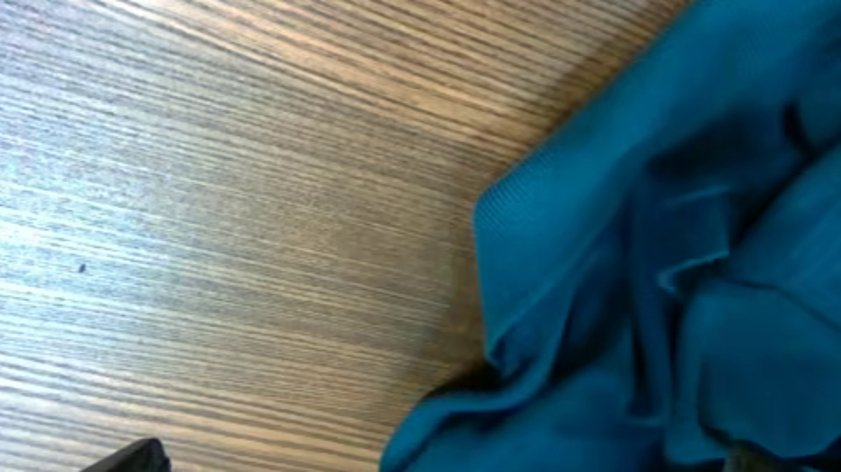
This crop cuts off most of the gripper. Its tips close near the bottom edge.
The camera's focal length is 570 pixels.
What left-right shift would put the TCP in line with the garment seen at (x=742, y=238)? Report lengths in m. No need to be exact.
right 0.09 meters
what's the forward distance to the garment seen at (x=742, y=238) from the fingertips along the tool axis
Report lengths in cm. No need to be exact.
approximately 9 centimeters
